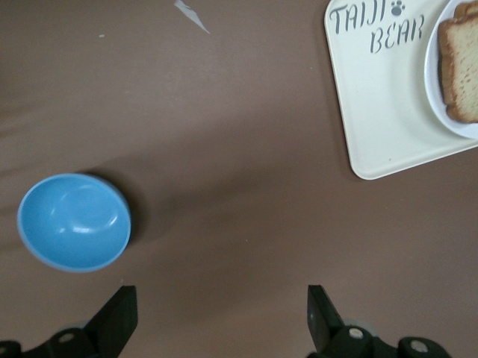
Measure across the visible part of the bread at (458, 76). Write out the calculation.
Physical size ≈ 12.9 cm
Opposite edges: (458, 18), (458, 120)
Size in pixels = 120 - 18 = 102 px
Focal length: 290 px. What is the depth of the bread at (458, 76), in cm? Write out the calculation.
Depth = focal length · physical size / size in pixels = 290 · 12.9 / 102 = 36.7 cm
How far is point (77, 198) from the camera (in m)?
0.392
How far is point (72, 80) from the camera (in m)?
0.368
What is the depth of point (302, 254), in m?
0.473
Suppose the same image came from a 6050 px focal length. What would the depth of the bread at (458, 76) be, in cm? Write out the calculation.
Depth = focal length · physical size / size in pixels = 6050 · 12.9 / 102 = 765.1 cm
